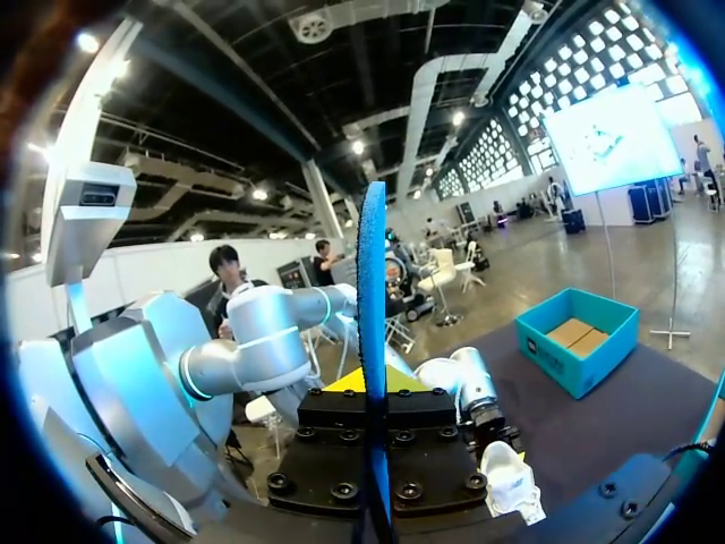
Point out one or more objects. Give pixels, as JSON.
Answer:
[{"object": "insole", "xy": [372, 317]}, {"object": "shoe", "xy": [510, 482]}]

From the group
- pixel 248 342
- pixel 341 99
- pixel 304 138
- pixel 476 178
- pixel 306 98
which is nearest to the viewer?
pixel 248 342

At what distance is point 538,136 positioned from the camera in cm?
506.0

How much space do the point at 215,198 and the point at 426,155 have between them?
6.515m

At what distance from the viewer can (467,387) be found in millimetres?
526

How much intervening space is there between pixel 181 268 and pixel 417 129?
6490 millimetres

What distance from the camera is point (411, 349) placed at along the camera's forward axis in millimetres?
2811

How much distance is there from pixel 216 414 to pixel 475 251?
4.920 m

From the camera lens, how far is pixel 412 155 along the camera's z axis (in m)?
6.793

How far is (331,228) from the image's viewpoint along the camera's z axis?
19.685ft

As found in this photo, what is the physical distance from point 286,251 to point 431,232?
4.158 metres

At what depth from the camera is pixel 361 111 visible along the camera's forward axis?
4.896m

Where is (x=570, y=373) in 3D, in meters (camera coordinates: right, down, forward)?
(0.503, 0.249, 0.439)

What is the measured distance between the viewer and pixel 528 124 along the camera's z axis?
510.8 cm

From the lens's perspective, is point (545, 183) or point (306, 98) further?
point (545, 183)

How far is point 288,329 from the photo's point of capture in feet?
1.292

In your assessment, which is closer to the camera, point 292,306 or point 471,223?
point 292,306

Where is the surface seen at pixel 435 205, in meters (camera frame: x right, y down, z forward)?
(1.763, -2.257, 7.019)
